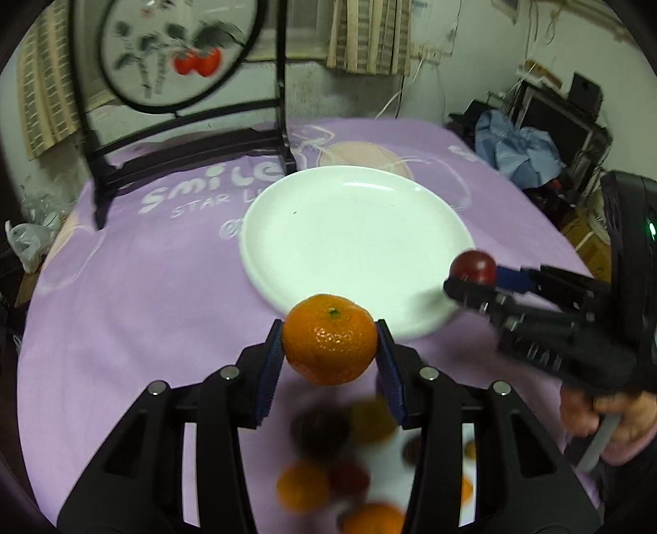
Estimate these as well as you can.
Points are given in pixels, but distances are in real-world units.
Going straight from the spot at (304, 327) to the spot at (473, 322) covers 199 millimeters.
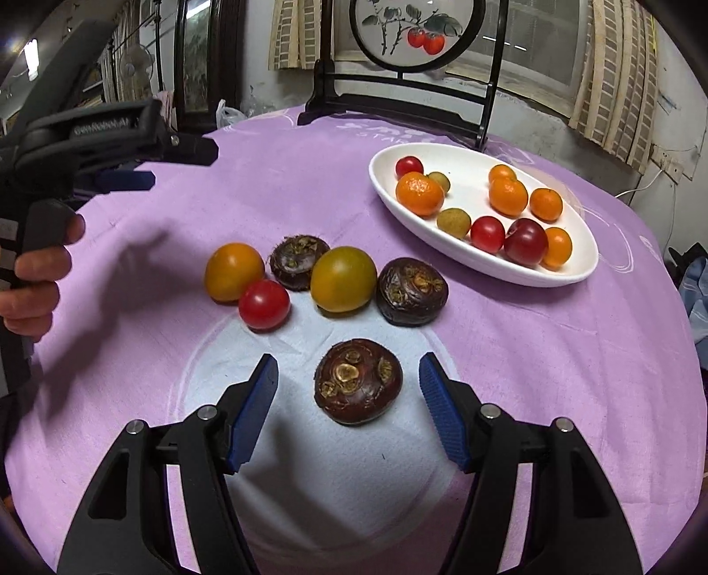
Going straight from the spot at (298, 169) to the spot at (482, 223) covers 212 millimeters.
